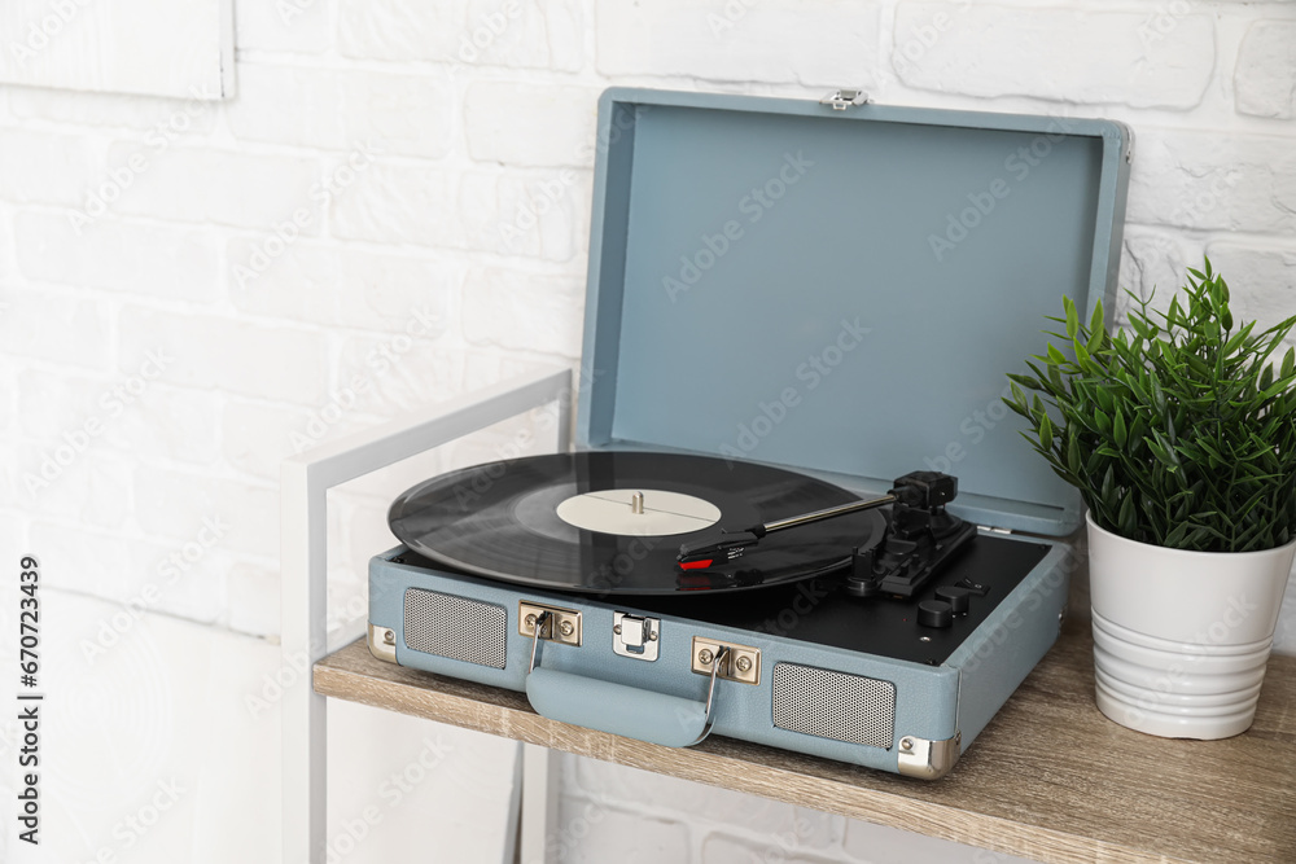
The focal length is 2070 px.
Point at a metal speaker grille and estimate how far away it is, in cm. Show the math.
Location: (833, 705)
Endpoints: (774, 689), (894, 720)
Size in the image = √((894 − 774)² + (720 − 689)²) = 124 px
True size ≈ 6.6 cm
Depth = focal length × true size / size in the image = 2070 × 6.6 / 124 = 110.2 cm
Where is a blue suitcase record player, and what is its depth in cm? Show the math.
Location: (784, 437)
Endpoints: (567, 722), (1033, 121)
Size in the image = √((1033 − 567)² + (722 − 121)²) = 760 px
True size ≈ 48.3 cm
Depth = focal length × true size / size in the image = 2070 × 48.3 / 760 = 131.6 cm
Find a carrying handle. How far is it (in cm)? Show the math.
Location: (620, 702)
Endpoints: (526, 682), (710, 726)
Size in the image = √((710 − 526)² + (726 − 682)²) = 189 px
True size ≈ 10.2 cm
Depth = focal length × true size / size in the image = 2070 × 10.2 / 189 = 111.7 cm
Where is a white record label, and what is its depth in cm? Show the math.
Location: (633, 521)
Endpoints: (557, 511), (719, 514)
Size in the image = √((719 − 557)² + (514 − 511)²) = 162 px
True size ≈ 9.8 cm
Depth = focal length × true size / size in the image = 2070 × 9.8 / 162 = 125.2 cm
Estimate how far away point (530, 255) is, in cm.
152.2
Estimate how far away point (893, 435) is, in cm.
138.0
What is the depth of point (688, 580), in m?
1.143
